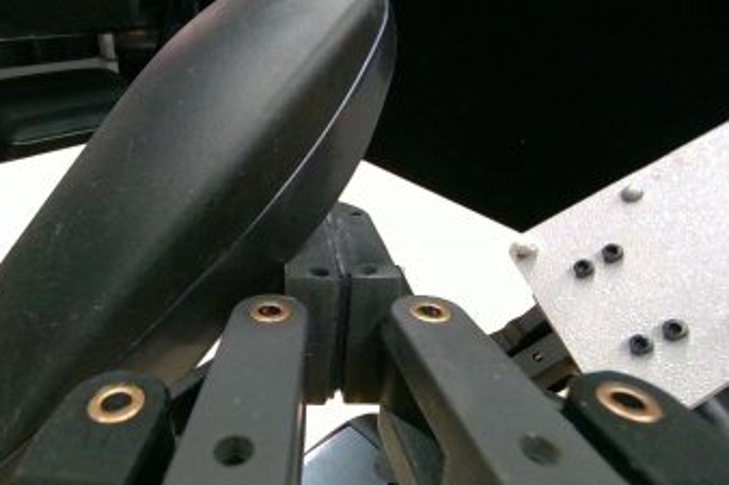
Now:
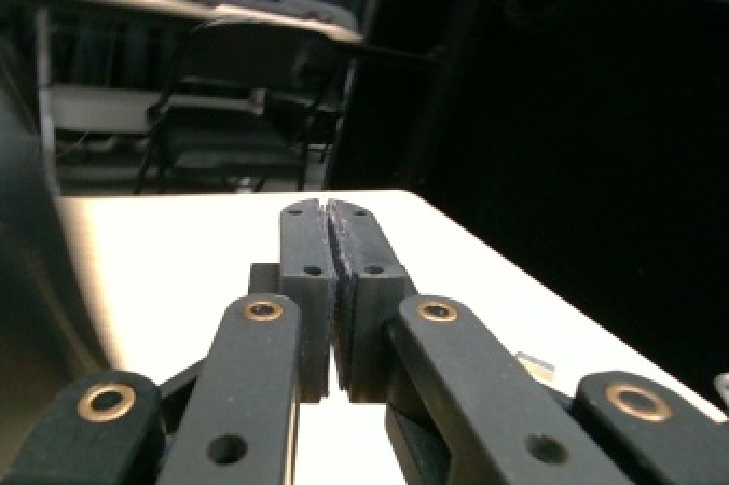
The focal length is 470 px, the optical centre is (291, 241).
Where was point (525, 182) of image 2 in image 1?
[397, 76]
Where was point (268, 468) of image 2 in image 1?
on the gripper
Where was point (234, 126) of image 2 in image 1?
[77, 87]
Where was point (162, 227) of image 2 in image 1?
out of view
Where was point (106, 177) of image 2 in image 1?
out of view
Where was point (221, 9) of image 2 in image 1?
out of view
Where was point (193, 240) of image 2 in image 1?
out of view
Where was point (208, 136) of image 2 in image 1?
[45, 105]
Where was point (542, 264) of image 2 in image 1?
[432, 157]
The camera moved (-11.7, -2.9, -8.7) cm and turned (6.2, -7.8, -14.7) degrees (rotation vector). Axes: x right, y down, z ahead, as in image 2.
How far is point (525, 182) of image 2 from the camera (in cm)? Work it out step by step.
In image 1: (397, 76)
Lens distortion: small
With the camera's turn undone = (397, 76) rotated by (-6.2, 7.8, 14.7) degrees = (495, 165)
Disparity in x = 495 - 525 = -30 px
Pixels from centre = 495 - 291 = 204 px
Depth = (focal length * move right - pixels from centre * move ahead) / disparity = (470 * (-11.7) - 204 * (-8.7)) / (-30) = (-5499 - (-1774.8)) / (-30) = -3724.2 / (-30) = 124.1 cm
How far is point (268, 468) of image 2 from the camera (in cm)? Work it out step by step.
In image 1: it moves with the camera, so can't triangulate
Depth ≈ 4.8 cm
